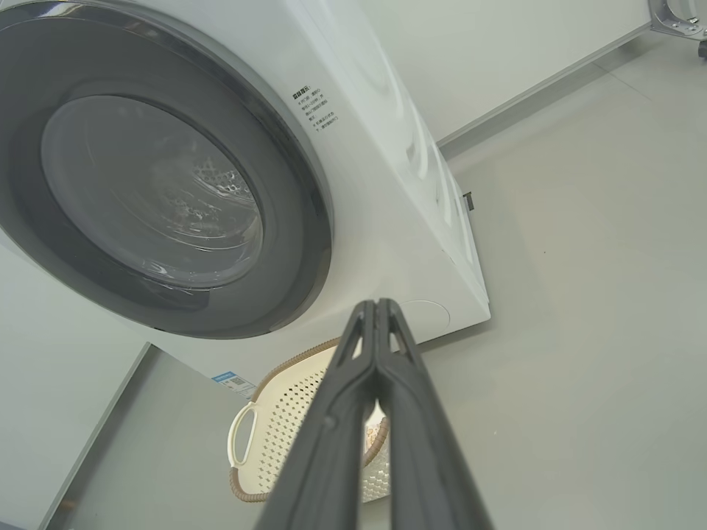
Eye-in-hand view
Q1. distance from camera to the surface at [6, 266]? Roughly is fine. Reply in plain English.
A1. Looks like 43 in.

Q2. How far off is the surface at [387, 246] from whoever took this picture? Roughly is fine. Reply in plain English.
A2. The depth is 20 in.

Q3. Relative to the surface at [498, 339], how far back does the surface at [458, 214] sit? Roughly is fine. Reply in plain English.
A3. 4 in behind.

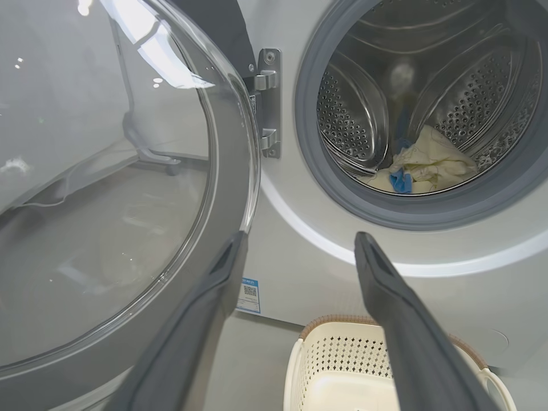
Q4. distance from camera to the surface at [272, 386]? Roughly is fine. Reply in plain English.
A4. Looks like 20 in.

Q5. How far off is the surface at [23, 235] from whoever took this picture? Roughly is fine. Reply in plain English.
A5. The depth is 7 in.

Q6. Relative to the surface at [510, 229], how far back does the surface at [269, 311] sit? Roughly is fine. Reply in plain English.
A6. 9 in behind.

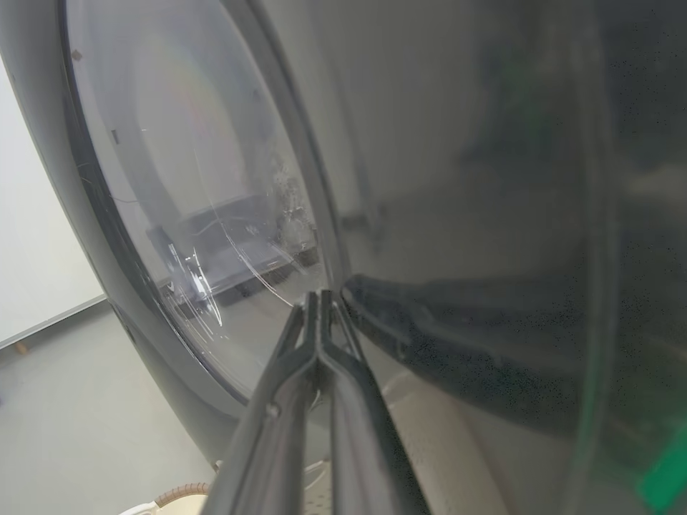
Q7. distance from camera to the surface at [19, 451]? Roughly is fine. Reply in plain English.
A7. Looks like 25 in.

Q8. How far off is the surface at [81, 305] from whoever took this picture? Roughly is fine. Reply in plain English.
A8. The depth is 40 in.

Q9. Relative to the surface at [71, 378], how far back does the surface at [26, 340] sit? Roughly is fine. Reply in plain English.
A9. 7 in behind.

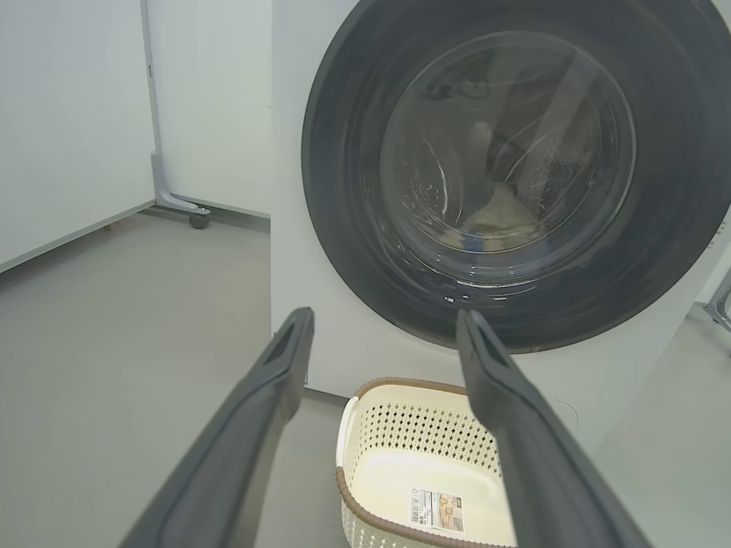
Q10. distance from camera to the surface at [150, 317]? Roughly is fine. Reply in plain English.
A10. Looks like 34 in.

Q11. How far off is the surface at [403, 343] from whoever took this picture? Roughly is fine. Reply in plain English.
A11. The depth is 23 in.

